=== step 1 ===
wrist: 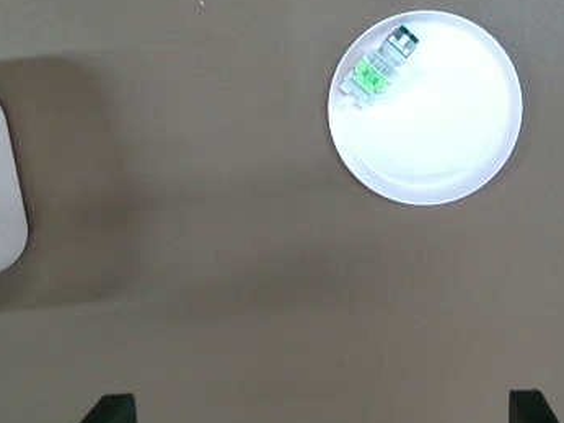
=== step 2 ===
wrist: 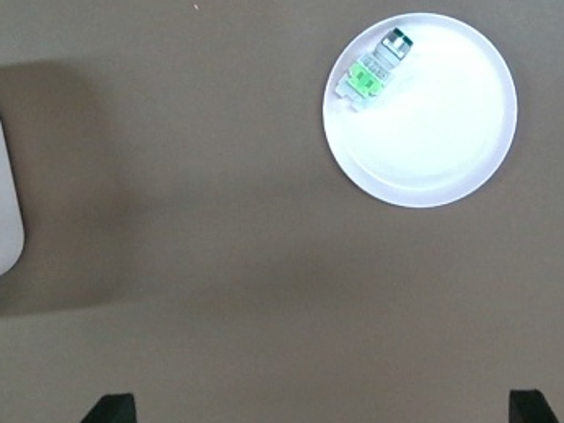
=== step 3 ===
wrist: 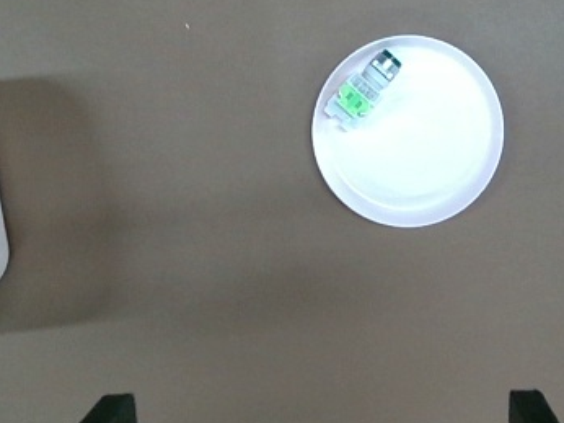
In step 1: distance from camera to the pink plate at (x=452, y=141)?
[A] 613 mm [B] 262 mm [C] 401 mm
A

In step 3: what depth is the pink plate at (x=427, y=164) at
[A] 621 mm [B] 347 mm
A

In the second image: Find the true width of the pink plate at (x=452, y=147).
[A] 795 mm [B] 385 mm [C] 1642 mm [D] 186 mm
D

